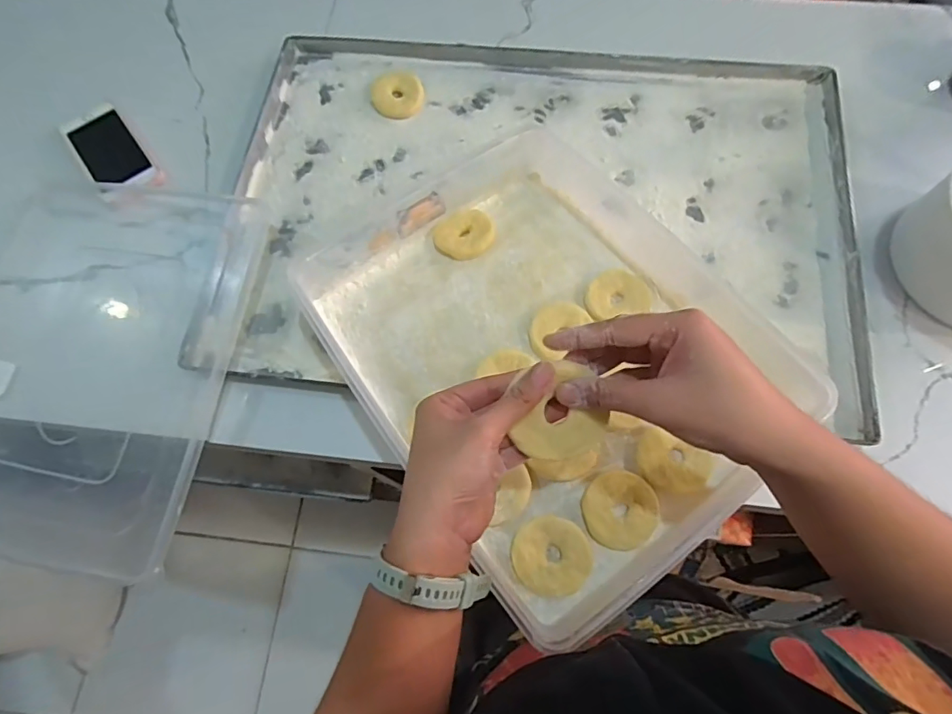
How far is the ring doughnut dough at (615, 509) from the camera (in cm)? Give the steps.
Edges: (620, 469), (620, 551)
Actual size ≈ 6.5 cm
Size in pixels = 551 - 469 = 82 px
Focal length ≈ 510 px
Distance = focal length * actual size / size in pixels = 510 * 6.5 / 82 = 40.4 cm
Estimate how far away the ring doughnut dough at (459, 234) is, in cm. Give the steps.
Edges: (431, 234), (495, 234)
Actual size ≈ 6.3 cm
Size in pixels = 495 - 431 = 64 px
Distance = focal length * actual size / size in pixels = 510 * 6.3 / 64 = 50.2 cm
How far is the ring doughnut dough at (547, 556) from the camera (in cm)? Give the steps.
Edges: (510, 557), (594, 557)
Actual size ≈ 6.4 cm
Size in pixels = 594 - 510 = 84 px
Distance = focal length * actual size / size in pixels = 510 * 6.4 / 84 = 38.9 cm
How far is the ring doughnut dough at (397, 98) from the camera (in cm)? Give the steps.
Edges: (370, 95), (424, 95)
Actual size ≈ 6.2 cm
Size in pixels = 424 - 370 = 54 px
Distance = focal length * actual size / size in pixels = 510 * 6.2 / 54 = 58.6 cm
